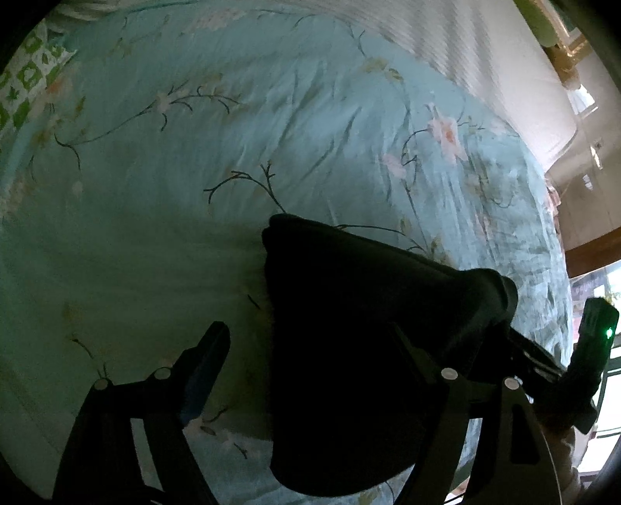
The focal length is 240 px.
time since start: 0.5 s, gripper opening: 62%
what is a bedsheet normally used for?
it's used to cover a mattress so someone can sleep on it.
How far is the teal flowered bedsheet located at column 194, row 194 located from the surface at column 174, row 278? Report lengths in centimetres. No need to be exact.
~6 centimetres.
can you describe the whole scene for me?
a folded black cloth item lies on a pale teal sheet printed with flowers and thin branches. dark gripper parts reach in from the bottom and right, and one on the right has a small green light. a shiny tiled floor shows at the right edge, and there's a bit of green and white patterned fabric in the top left corner.
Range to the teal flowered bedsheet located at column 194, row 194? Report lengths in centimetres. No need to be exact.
~16 centimetres.
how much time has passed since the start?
0.5 s
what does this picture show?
a piece of folded black fabric on a light teal floral sheet, with dark gripper jaws around it.
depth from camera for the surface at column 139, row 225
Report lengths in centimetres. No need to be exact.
~14 centimetres.
